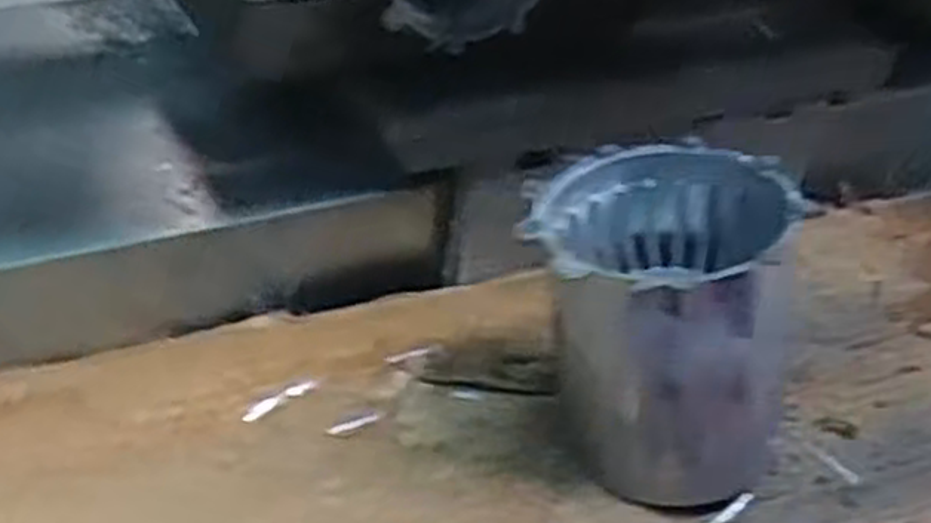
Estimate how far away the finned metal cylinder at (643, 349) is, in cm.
44.5
